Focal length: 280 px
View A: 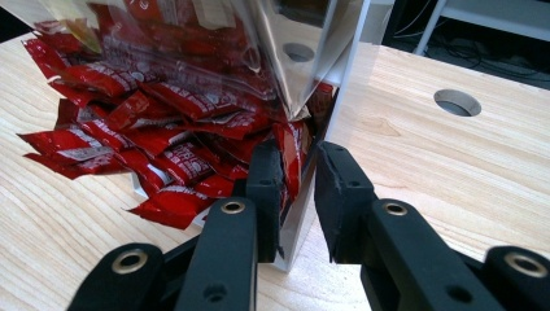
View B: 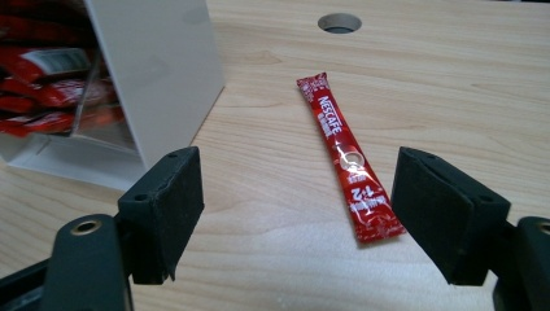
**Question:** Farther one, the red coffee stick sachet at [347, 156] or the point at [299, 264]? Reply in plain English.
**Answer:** The red coffee stick sachet at [347, 156], it's more distant.

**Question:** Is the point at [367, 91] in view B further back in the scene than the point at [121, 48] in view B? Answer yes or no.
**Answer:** yes

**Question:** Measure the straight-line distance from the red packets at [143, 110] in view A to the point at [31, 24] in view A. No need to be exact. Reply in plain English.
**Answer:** That's roughly 7cm.

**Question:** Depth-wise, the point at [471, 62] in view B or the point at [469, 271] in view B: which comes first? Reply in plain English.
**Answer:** The point at [469, 271] in view B, it seems.

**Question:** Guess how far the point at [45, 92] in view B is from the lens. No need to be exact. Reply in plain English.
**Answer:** 12cm, roughly.

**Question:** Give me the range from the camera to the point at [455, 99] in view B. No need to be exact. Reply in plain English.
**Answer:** I'd estimate 23cm.

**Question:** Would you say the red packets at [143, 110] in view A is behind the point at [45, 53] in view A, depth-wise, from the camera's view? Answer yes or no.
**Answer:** no

